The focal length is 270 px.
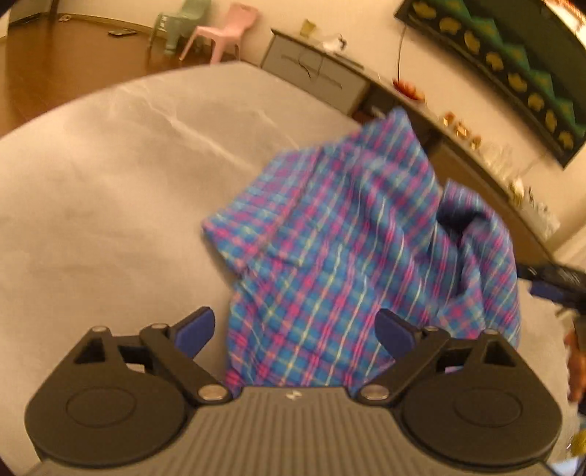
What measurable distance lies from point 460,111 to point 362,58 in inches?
28.39

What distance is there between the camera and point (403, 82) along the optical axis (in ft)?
4.309

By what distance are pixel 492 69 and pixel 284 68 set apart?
1238mm

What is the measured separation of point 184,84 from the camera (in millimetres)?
364

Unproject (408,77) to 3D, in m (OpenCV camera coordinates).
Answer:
(0.720, -1.060, 1.362)

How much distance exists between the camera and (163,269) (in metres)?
0.189

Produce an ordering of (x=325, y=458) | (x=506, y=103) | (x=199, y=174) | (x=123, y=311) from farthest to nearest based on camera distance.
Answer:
(x=506, y=103), (x=199, y=174), (x=123, y=311), (x=325, y=458)

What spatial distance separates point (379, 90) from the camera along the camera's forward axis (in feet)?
4.464

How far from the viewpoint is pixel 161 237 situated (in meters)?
0.203

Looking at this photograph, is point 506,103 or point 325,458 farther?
point 506,103

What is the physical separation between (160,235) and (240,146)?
0.554ft

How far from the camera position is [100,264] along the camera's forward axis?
166mm

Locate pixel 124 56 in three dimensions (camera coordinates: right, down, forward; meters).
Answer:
(-1.338, -1.473, 1.407)

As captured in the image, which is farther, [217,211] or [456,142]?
[456,142]

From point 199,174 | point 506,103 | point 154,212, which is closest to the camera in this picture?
point 154,212

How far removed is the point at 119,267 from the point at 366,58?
6.050 ft

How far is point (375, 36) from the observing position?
1289 mm

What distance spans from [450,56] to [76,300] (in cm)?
188.9

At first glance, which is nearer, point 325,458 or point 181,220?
point 325,458

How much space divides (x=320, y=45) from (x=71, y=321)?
1.727 metres

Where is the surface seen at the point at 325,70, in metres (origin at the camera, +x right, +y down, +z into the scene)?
(0.165, -0.958, 1.257)

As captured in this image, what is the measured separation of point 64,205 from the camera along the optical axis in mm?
173

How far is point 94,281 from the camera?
157 millimetres
